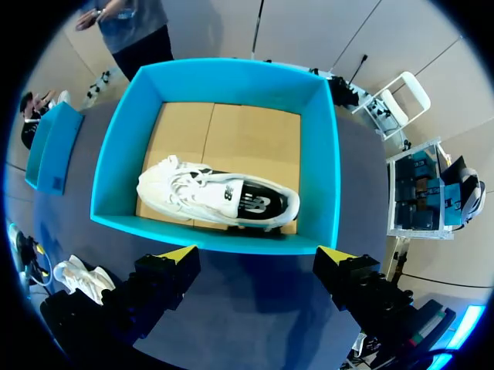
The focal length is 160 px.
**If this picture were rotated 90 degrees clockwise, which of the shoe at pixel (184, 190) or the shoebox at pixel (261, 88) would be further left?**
the shoe

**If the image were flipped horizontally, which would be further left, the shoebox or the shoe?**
the shoebox

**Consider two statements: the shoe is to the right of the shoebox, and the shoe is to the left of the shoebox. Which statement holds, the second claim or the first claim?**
the second claim

